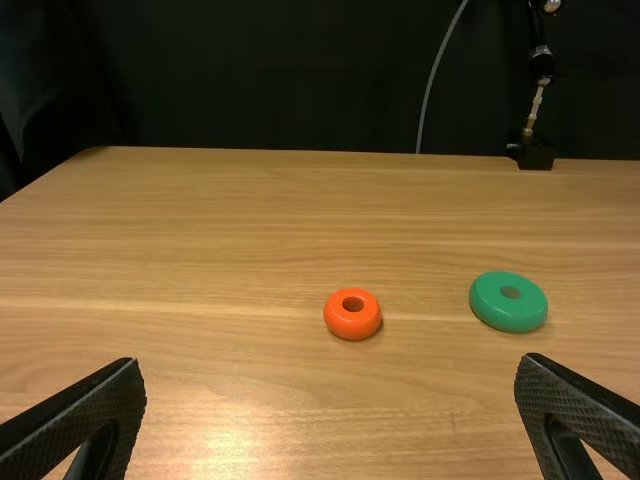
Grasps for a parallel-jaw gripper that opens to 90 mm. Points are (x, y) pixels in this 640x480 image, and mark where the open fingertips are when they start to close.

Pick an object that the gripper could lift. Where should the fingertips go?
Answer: [[310, 316], [393, 324]]

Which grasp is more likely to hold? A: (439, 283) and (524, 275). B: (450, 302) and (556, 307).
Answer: B

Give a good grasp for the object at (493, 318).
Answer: [[456, 288], [559, 326]]

